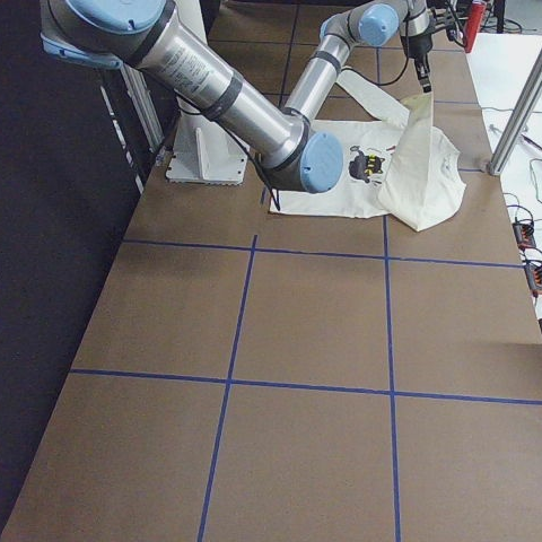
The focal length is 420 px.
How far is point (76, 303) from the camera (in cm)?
113.0
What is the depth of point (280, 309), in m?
1.135
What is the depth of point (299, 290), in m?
1.169
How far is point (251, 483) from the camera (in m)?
0.893
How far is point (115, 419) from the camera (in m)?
0.967
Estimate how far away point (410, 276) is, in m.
1.199
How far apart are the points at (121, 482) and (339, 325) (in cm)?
61.0
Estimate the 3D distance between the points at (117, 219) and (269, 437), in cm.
83.7
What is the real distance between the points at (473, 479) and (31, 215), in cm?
112.2
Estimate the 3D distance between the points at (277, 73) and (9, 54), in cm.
115.6
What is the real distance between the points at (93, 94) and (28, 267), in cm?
50.8
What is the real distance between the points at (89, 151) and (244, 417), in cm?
81.0
